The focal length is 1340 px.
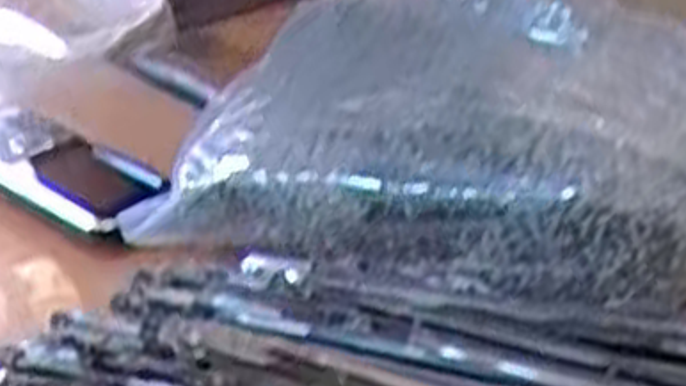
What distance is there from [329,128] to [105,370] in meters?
0.22

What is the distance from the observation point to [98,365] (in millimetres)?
370

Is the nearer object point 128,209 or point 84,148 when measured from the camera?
point 128,209

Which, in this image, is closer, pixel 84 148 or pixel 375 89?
pixel 375 89

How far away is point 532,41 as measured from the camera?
622 millimetres

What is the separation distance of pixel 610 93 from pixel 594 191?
81mm

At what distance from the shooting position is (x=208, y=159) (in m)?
0.55

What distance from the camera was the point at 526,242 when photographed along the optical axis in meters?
0.54

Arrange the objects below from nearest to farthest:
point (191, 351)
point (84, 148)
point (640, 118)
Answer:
point (191, 351), point (640, 118), point (84, 148)

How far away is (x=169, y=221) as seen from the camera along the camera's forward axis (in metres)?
0.54

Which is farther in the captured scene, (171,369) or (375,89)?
(375,89)

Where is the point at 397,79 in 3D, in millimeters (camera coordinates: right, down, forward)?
(24, -50, 589)

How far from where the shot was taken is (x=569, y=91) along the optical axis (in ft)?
1.93

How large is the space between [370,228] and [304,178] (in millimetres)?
36

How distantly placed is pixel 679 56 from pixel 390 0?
0.14 m

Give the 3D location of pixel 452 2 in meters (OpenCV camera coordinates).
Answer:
(0.053, -0.092, 0.656)

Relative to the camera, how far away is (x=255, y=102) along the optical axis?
58.3cm

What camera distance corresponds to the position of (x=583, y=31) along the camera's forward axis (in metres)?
0.65

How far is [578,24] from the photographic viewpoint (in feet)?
2.13

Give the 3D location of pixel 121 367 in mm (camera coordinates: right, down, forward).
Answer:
(-61, 48, 368)

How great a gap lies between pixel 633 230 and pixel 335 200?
11.5 cm

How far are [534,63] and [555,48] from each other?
2.0 centimetres

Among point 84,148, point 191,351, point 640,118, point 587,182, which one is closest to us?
point 191,351
